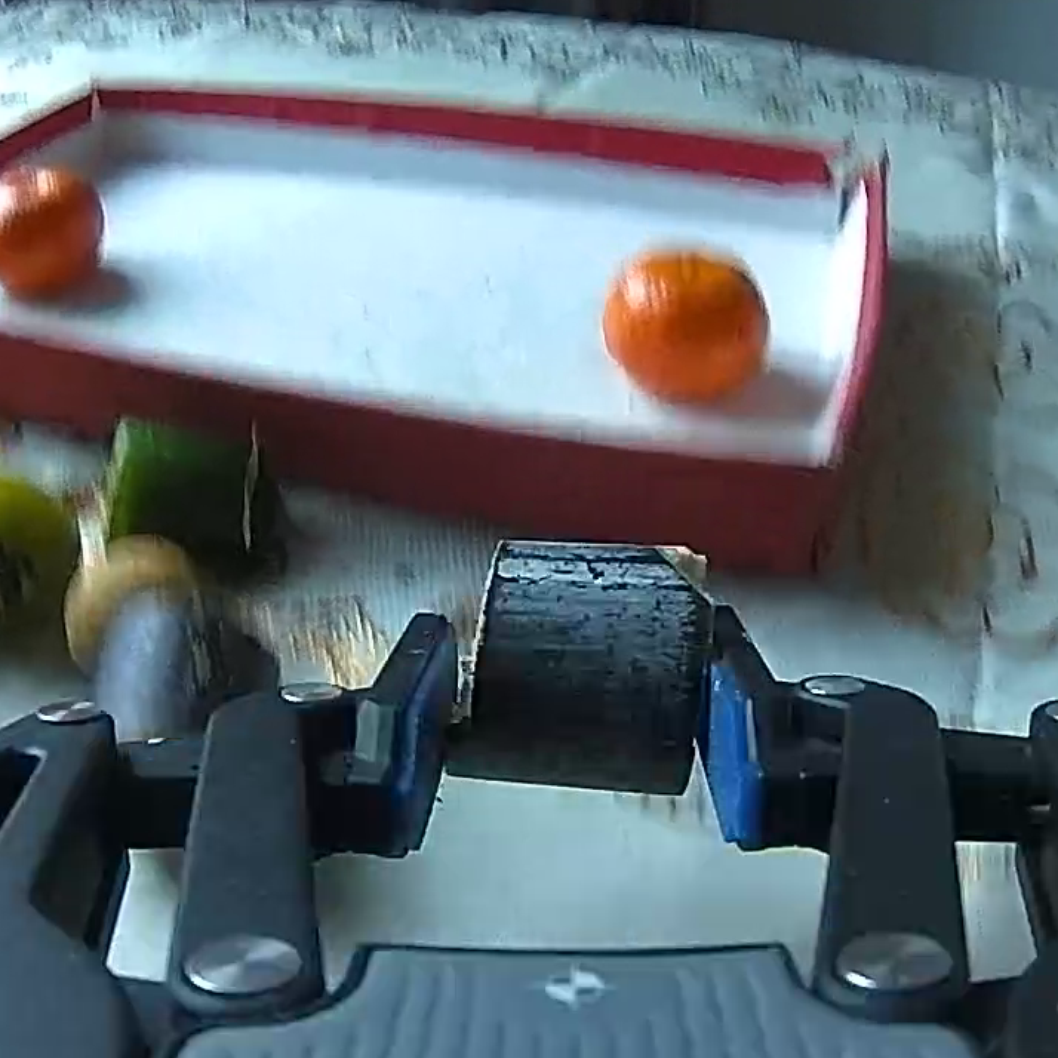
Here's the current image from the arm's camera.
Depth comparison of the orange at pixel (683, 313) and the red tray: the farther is the red tray.
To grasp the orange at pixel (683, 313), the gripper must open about 4 cm.
